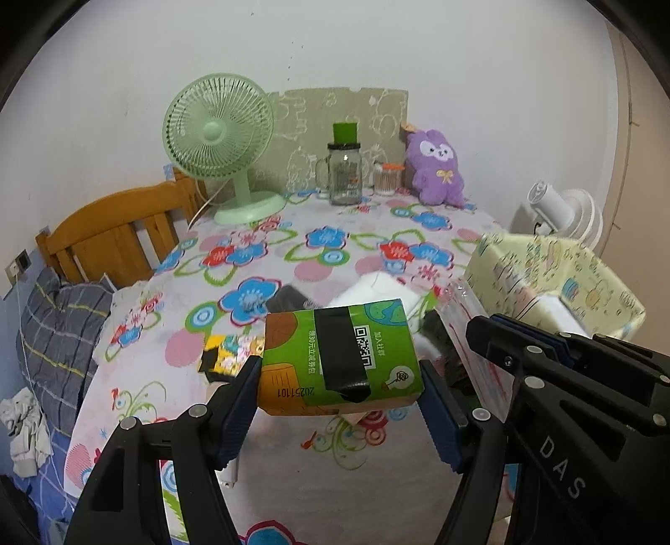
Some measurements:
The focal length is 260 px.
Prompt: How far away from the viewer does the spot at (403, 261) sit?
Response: Approximately 37.2 cm.

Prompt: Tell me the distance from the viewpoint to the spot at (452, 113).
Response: Approximately 53.6 cm.

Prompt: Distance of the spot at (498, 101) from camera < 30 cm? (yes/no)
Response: No.

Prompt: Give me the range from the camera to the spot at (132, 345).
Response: Approximately 25.6 cm.

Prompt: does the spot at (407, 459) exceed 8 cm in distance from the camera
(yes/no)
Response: Yes.

